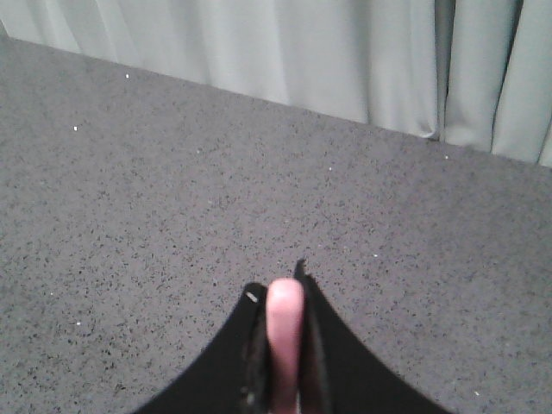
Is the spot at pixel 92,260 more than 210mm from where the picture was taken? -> Yep.
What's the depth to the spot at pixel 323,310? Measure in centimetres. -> 9.4cm.
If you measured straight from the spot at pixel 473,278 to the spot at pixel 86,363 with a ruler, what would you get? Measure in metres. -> 0.328m.
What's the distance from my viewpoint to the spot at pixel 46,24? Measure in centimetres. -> 74.8cm.
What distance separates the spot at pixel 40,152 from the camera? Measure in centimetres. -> 54.2cm.
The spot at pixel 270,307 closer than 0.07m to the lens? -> Nope.
